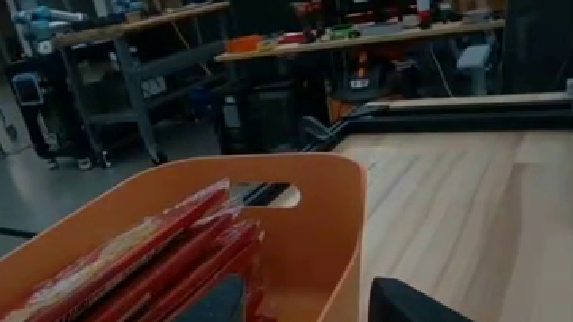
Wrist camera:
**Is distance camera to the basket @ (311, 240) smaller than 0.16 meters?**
nope

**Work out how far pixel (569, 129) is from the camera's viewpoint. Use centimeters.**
65.7 centimeters

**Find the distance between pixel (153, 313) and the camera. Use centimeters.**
25.1 centimeters

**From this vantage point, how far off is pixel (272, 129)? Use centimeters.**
262.5 centimeters

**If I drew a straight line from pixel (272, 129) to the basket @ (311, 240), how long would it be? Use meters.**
2.243 meters

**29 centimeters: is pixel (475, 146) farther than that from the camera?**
yep

